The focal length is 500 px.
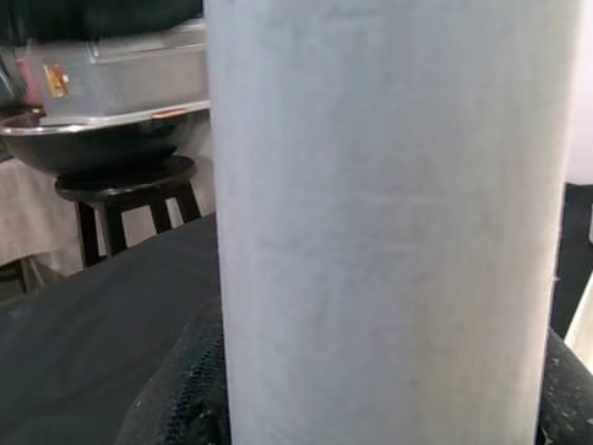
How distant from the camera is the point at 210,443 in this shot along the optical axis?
2.38 inches

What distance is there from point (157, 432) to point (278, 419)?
0.67 inches

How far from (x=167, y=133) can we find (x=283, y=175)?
0.819 meters

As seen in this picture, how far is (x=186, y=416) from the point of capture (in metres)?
0.061

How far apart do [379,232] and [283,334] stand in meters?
0.015

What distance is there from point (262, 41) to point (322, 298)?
27mm

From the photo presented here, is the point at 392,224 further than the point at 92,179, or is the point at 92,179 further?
the point at 92,179

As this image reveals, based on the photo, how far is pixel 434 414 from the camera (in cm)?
5.2

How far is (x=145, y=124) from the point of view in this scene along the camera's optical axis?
0.803 meters

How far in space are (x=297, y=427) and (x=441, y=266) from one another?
23mm

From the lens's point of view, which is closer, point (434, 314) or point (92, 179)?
point (434, 314)

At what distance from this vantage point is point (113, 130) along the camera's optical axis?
2.610 ft

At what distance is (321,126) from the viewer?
50 mm

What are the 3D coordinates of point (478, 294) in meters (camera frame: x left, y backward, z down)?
(-0.020, -0.053, 0.008)

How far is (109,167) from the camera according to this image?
84.6 centimetres

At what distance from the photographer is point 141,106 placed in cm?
81.2

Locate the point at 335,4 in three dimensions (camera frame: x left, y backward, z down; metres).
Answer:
(-0.004, -0.047, -0.020)

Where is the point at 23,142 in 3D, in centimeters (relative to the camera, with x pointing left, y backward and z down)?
(43.3, -80.2, -12.6)

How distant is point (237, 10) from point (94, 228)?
0.882 meters

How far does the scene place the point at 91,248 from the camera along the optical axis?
879mm
